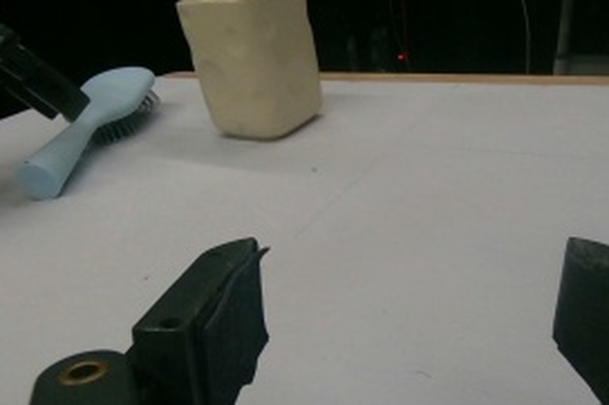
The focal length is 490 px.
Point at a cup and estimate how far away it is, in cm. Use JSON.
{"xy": [247, 30], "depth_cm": 34.8}
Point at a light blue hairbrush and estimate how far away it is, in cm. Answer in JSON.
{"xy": [119, 92], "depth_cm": 45.5}
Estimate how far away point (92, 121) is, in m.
0.42
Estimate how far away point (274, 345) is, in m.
0.20
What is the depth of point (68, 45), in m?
1.23
